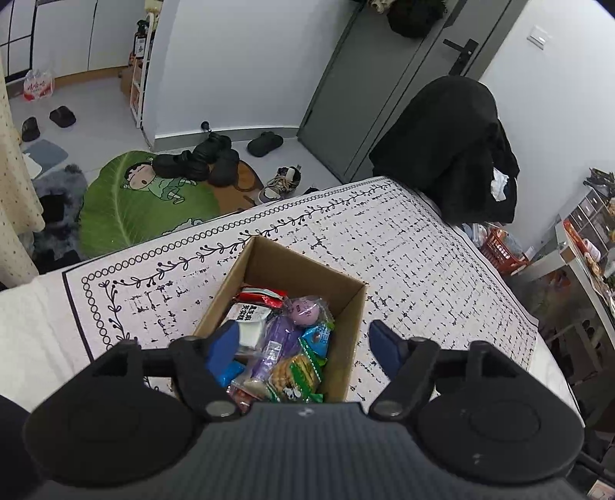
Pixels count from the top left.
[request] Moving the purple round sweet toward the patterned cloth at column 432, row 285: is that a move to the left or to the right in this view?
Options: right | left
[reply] right
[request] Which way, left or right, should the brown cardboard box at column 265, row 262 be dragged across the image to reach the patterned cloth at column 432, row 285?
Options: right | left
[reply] right
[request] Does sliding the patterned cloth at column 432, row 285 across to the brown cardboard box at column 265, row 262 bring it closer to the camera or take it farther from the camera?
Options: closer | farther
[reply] closer
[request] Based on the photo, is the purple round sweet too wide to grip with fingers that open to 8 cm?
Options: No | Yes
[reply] No
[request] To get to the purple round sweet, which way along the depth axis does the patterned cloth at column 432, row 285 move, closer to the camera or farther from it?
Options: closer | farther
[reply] closer
